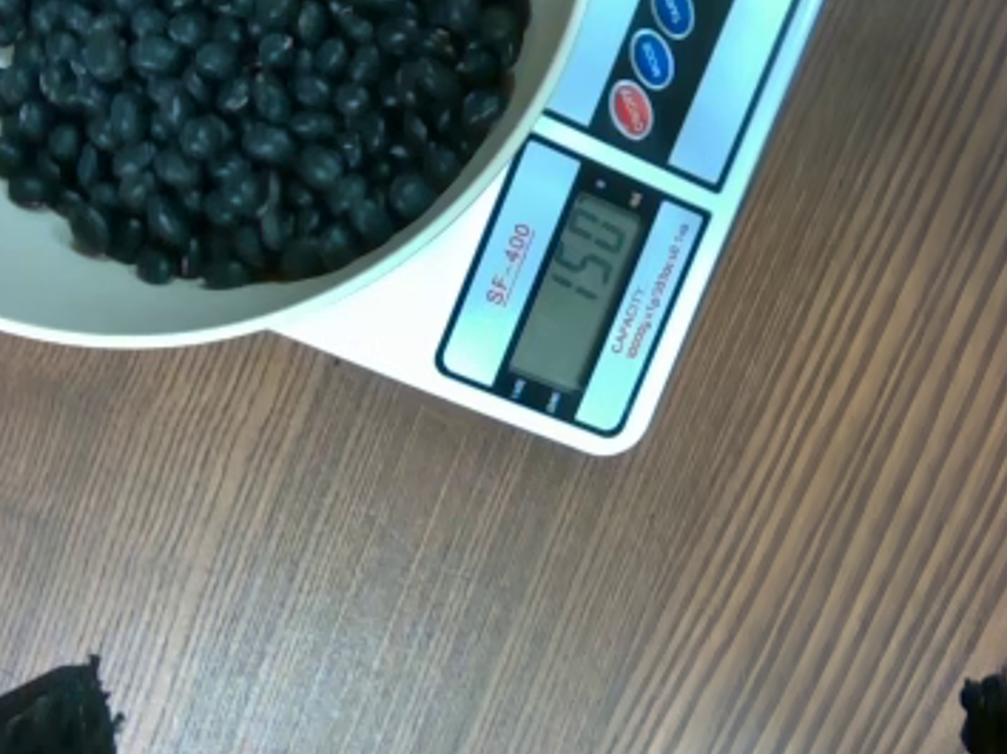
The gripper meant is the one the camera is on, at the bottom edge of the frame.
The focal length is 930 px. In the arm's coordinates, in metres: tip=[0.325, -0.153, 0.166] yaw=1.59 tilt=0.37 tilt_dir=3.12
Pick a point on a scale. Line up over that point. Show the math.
Scale: at (533, 320)
Spot straight below the gripper: (548, 455)
Offset right in the picture ≈ -0.004 m
Offset up in the picture ≈ 0.040 m
Picture right, in the arm's axes = (cos(yaw), sin(yaw)) = (cos(1.59), sin(1.59)) = (-0.019, 1.000)
Picture up, in the arm's axes = (-sin(yaw), cos(yaw)) = (-1.000, -0.019)
Move = offset right × picture right + offset up × picture up = -0.004 × (-0.019, 1.000) + 0.040 × (-1.000, -0.019) = (-0.040, -0.005) m
Target = tip + move = (0.325, -0.153) + (-0.040, -0.005) = (0.285, -0.158) m
Length of the move = √((-0.040)² + (-0.005)²) = 0.040 m
Lined up already (within 0.02 m)? 0.040 ≥ 0.02, so no
